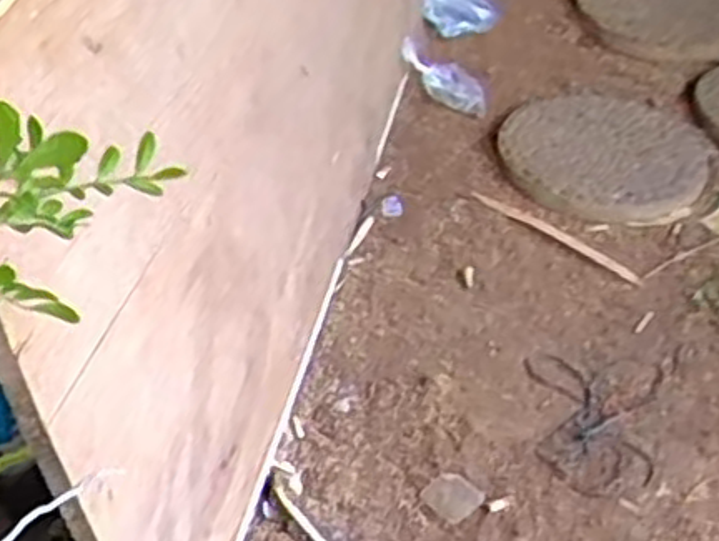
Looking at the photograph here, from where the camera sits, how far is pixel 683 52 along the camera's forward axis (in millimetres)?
1579

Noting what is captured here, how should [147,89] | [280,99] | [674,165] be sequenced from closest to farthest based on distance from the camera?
[147,89] < [280,99] < [674,165]

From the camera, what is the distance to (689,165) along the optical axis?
4.526 ft

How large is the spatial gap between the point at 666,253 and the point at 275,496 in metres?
0.586

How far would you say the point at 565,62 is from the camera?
1590mm

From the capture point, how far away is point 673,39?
159.7cm

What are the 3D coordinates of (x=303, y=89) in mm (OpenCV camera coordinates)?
(-60, -196, 1079)

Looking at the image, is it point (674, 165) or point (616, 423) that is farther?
point (674, 165)

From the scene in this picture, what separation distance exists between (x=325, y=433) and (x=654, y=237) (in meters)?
0.504

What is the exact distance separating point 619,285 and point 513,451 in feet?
0.927

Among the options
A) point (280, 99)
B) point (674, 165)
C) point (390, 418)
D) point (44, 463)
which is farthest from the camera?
point (674, 165)

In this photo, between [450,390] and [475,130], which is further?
[475,130]

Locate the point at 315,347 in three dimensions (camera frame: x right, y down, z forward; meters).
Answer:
(-0.052, 0.090, 1.182)

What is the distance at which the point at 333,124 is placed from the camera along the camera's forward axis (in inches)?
47.12

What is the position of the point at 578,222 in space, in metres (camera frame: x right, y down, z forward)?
(0.287, -0.063, 1.319)

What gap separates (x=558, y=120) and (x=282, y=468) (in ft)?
2.246

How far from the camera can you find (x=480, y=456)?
42.69 inches

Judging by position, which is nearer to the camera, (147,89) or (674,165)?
(147,89)

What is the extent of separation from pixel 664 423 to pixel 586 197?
365 millimetres

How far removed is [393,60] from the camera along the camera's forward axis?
4.881ft

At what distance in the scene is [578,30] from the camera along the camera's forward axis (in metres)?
1.639

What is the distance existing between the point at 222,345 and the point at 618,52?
970 millimetres

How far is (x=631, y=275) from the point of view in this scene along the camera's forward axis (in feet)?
4.111
